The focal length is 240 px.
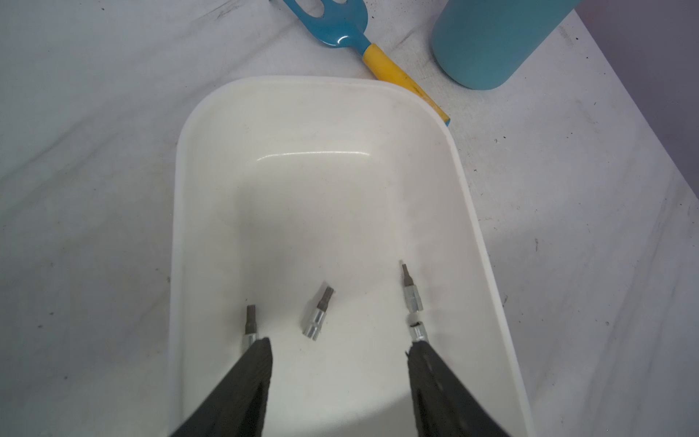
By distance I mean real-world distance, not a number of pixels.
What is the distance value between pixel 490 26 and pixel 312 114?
0.592 ft

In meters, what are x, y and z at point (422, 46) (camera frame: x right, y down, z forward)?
(0.089, -0.178, 0.278)

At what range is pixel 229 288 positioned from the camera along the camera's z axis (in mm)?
163

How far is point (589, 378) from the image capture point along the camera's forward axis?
21.0cm

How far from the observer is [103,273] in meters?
0.159

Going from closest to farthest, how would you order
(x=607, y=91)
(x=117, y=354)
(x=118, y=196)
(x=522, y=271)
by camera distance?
1. (x=117, y=354)
2. (x=118, y=196)
3. (x=522, y=271)
4. (x=607, y=91)

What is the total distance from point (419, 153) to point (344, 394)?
168 mm

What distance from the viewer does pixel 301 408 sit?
0.159 meters

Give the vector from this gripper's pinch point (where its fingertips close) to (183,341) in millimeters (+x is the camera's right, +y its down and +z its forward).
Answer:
(-68, 0, 8)

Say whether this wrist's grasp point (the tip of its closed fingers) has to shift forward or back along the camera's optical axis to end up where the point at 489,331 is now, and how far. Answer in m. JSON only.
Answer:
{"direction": "forward", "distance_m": 0.045}

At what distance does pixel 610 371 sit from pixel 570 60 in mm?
353

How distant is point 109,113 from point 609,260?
0.470 meters

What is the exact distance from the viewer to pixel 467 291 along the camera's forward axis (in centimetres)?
15.5

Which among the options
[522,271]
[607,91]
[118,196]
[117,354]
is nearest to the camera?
[117,354]

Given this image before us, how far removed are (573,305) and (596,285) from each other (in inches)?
1.47

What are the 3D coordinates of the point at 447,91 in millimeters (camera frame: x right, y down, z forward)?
(113, -125, 267)

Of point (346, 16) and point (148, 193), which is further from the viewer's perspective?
point (346, 16)

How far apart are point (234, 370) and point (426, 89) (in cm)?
27.9

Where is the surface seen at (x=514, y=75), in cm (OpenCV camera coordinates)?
(20.8, -15.9, 29.9)

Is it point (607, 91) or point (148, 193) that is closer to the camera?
point (148, 193)

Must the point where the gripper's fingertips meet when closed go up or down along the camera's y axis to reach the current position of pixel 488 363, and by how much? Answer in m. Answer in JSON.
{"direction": "down", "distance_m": 0.031}

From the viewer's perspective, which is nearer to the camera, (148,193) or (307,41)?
(148,193)

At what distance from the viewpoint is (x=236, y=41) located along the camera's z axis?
0.747 ft

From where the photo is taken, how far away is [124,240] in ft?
0.546

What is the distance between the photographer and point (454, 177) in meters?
0.160

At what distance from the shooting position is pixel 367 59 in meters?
0.236

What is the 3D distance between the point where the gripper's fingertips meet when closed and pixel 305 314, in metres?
0.085
